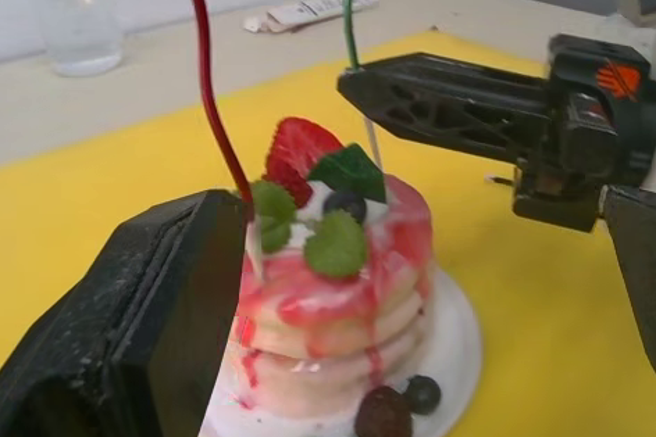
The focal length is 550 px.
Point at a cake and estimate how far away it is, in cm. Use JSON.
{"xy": [331, 321], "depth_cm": 16.8}
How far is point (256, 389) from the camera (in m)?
0.18
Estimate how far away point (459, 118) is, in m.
0.19
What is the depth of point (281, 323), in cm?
16.8
